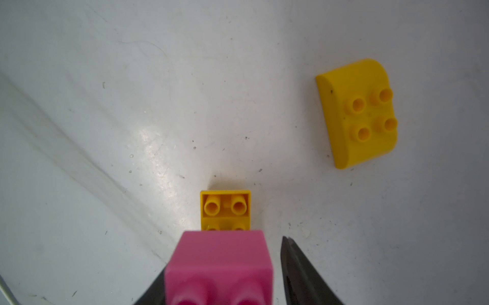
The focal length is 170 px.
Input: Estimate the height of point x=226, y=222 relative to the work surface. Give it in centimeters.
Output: 2 centimetres
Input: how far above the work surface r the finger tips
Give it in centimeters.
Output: 3 centimetres
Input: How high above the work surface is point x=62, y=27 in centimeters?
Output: 0 centimetres
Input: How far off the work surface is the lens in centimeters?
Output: 12 centimetres
